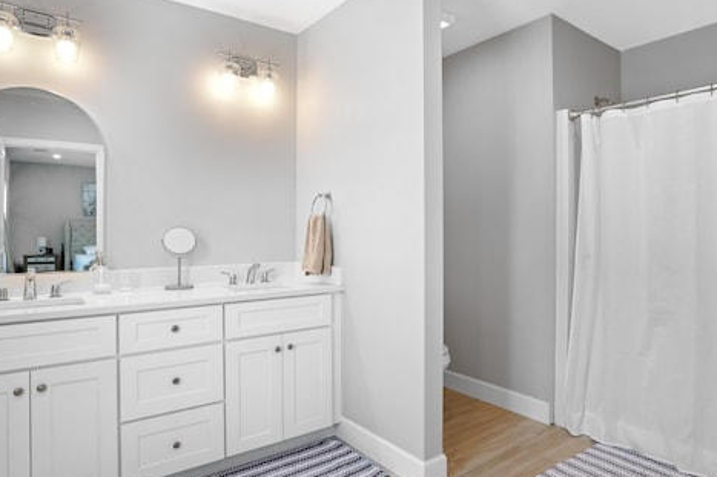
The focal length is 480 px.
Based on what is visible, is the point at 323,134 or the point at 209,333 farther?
the point at 323,134

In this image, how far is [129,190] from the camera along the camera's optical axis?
2.65m

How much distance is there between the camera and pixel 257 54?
3068mm

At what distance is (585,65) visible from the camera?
3.13 m

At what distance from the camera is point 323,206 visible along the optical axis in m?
2.99

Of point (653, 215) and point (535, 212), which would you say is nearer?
point (653, 215)

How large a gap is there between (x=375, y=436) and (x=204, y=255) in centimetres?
142

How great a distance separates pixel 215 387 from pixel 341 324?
0.78m

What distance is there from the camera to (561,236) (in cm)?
289

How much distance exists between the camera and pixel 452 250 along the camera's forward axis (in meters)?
3.58

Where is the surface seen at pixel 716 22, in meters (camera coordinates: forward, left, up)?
(2.95, -2.27, 1.37)

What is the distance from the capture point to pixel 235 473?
2417 millimetres

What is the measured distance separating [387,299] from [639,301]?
1.39 m

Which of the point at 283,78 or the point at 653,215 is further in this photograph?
the point at 283,78

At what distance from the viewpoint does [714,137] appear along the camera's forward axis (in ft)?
7.48

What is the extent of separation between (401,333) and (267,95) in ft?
5.76

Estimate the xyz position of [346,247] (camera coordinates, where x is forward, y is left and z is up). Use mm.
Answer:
(2787, 69, -53)

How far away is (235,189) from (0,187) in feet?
3.79

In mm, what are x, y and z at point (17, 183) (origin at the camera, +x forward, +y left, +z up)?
(2415, 1687, 275)

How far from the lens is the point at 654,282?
252cm

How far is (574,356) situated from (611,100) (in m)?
1.83
